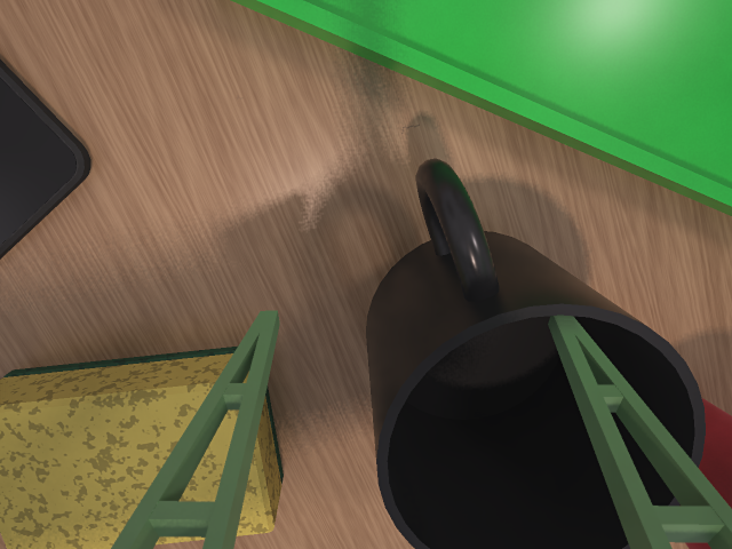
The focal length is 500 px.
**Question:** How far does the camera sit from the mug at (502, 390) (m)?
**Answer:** 0.224

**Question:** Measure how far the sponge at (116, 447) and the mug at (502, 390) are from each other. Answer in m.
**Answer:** 0.161

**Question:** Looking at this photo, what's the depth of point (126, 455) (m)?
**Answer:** 0.192

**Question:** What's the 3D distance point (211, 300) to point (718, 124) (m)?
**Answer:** 0.215

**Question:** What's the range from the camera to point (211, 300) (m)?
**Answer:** 0.211

